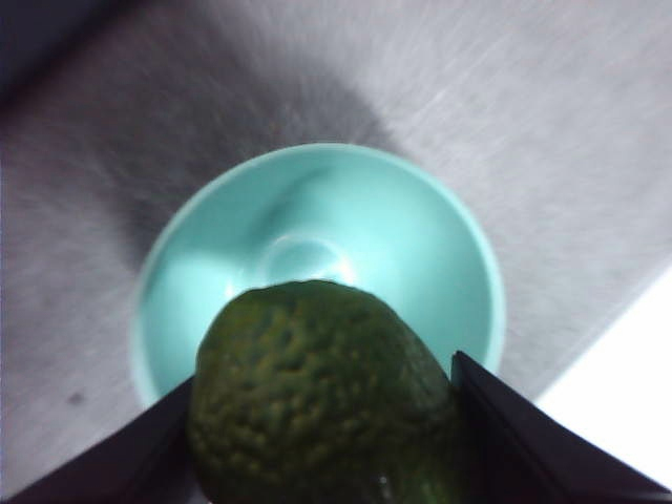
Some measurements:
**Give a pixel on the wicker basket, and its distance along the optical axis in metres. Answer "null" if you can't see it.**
null

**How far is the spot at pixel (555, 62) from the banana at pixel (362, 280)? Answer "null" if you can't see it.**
null

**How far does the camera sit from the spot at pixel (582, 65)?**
Roughly 0.226 meters.

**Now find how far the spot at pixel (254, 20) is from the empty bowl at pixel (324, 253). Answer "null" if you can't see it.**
Roughly 0.101 meters.

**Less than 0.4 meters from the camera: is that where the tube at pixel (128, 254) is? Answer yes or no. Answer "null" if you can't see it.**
null

